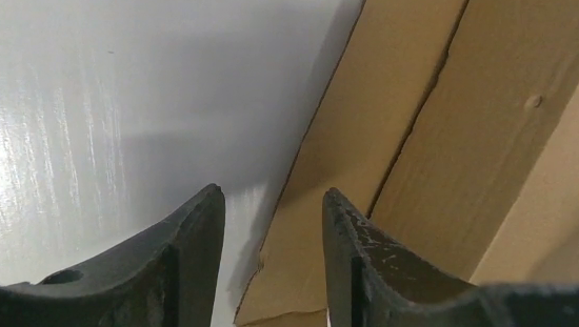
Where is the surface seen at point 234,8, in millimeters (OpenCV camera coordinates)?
(-16, -44, 127)

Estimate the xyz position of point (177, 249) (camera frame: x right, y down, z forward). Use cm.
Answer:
(-2.2, 1.7, 9.2)

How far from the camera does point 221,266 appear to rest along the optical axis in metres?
0.167

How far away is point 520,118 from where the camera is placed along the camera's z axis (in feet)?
0.439

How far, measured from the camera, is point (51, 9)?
0.110 meters

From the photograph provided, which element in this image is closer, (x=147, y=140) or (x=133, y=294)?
(x=133, y=294)

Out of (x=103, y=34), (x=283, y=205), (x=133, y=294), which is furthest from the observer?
(x=283, y=205)

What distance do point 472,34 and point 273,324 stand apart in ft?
0.433

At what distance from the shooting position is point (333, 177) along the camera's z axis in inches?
6.49

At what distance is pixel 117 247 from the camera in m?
0.094

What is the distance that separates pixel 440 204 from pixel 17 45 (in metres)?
0.132

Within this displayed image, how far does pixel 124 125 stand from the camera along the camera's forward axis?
130 millimetres

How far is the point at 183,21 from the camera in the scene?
0.405 ft

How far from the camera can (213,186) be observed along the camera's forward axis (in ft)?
0.462

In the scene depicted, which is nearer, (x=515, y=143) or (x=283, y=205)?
(x=515, y=143)

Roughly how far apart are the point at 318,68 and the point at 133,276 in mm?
93

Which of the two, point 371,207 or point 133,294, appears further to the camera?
point 371,207

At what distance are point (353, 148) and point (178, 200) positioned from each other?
63 mm

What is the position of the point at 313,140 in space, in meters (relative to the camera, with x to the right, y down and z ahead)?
(0.008, -0.008, 0.156)

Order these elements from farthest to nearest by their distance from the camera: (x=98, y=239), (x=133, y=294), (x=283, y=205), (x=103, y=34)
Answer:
1. (x=283, y=205)
2. (x=98, y=239)
3. (x=103, y=34)
4. (x=133, y=294)

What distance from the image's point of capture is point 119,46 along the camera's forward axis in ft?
0.393

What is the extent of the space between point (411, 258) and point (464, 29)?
9.5cm

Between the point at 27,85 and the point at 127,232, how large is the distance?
5.4 centimetres
